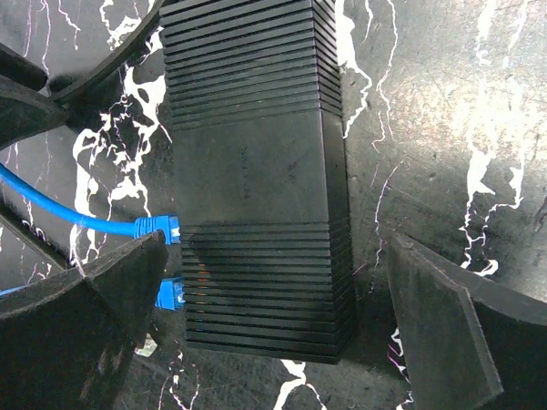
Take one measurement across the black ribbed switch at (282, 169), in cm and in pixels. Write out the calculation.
Real size ≈ 6.9 cm
Edge pixels: (175, 178), (346, 165)
Size in the image = √((346 - 175)² + (178 - 165)²) = 171 px
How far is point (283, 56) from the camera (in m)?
0.141
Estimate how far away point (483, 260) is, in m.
0.142
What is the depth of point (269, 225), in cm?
14.6
